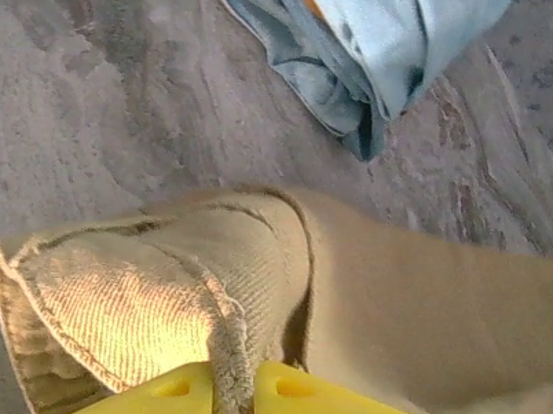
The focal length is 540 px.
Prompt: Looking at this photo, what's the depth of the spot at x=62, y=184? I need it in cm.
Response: 26.0 cm.

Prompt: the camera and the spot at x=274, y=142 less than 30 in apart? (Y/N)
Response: Y.

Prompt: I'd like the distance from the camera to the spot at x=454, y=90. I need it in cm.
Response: 52.2 cm.

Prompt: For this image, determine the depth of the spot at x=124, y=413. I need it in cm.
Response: 7.1 cm.

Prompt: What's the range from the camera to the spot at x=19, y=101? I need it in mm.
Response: 251 mm.

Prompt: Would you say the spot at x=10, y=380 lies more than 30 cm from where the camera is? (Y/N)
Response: N.

